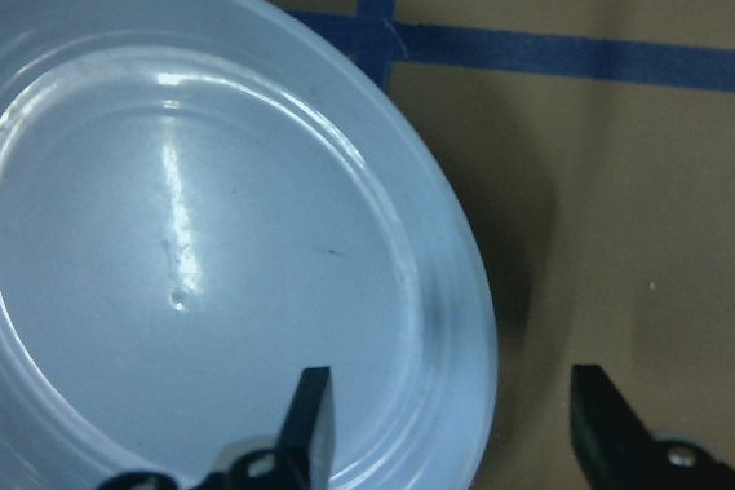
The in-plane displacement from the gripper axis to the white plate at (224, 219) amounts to 6.5 cm to the left and 4.4 cm up.
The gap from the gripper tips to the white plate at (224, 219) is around 8.1 cm.
